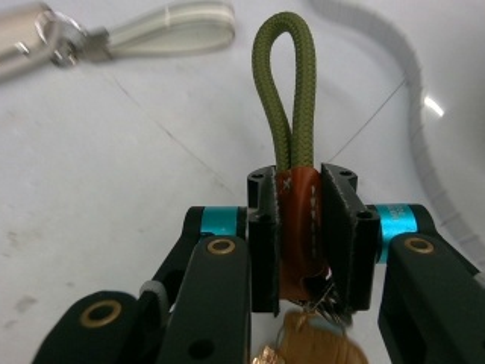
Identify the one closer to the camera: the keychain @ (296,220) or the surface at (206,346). The surface at (206,346).
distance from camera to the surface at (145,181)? 16.6 centimeters.
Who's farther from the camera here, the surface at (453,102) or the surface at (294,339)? The surface at (453,102).
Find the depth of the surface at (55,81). 19.9 centimeters.
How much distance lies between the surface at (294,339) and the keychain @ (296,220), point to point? 3.7 centimeters.
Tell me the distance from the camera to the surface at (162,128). 17.6 centimeters.
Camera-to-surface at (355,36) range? 17.8 centimeters.
